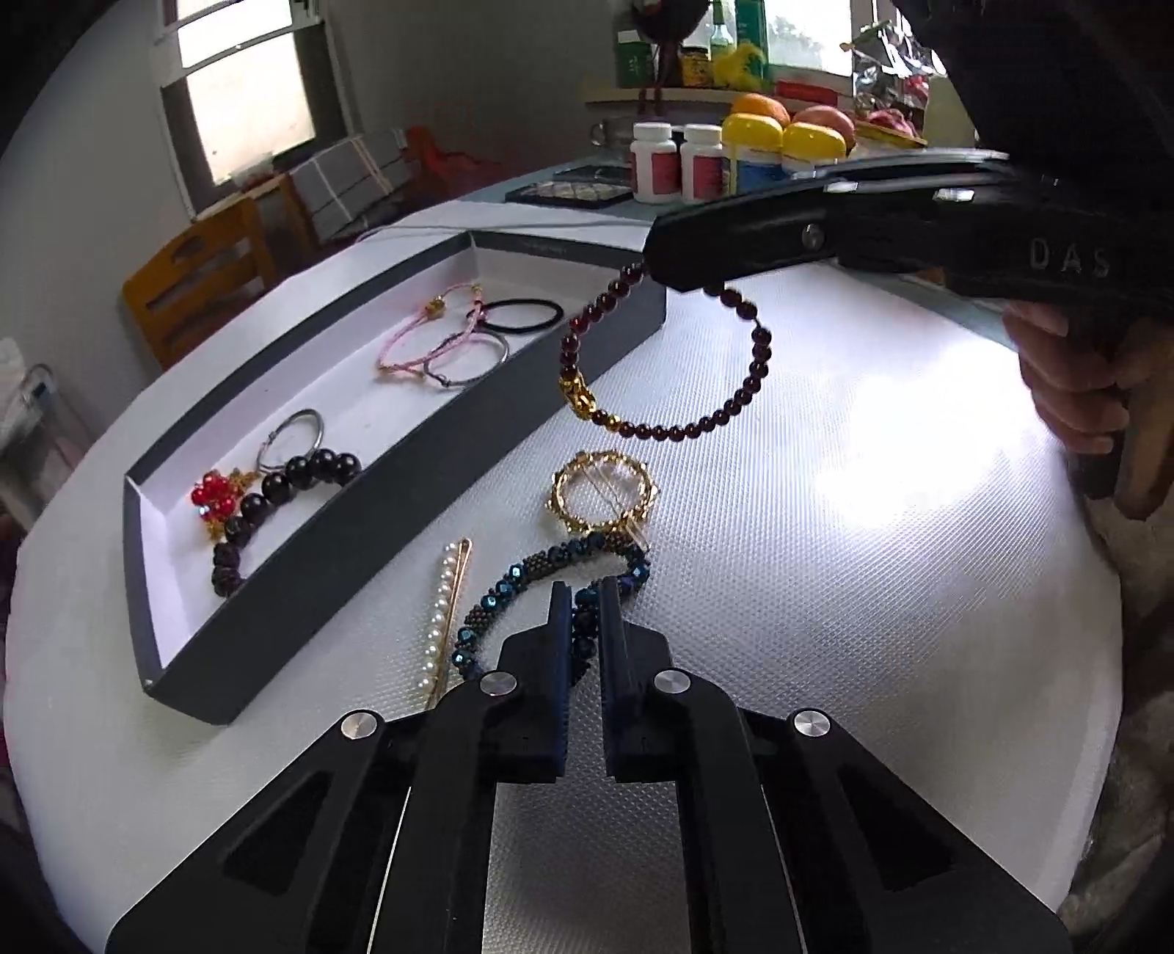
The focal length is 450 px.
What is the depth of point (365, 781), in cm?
5.1
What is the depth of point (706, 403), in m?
0.195
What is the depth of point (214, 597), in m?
0.148
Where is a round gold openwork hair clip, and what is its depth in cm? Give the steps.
Position in the image: (585, 465)
Edge pixels: (551, 491), (658, 492)
Apparent size = √((658 - 551)² + (492 - 491)²) = 107 px
Physical size ≈ 3.9 cm
Depth = focal length · physical size / apparent size = 450 · 3.9 / 107 = 16.4 cm
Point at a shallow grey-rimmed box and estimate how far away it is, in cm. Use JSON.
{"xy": [299, 588], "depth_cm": 12.4}
